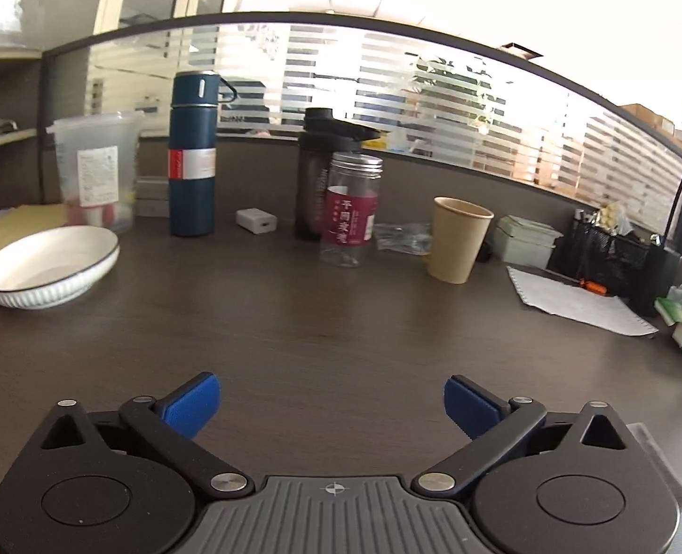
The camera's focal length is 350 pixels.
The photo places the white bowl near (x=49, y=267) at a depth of 12 in.
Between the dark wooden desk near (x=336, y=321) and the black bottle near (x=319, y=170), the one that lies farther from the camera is the black bottle.
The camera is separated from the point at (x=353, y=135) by 17 in.
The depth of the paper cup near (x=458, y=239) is 16 in.
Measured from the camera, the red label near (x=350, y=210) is 16 in away.
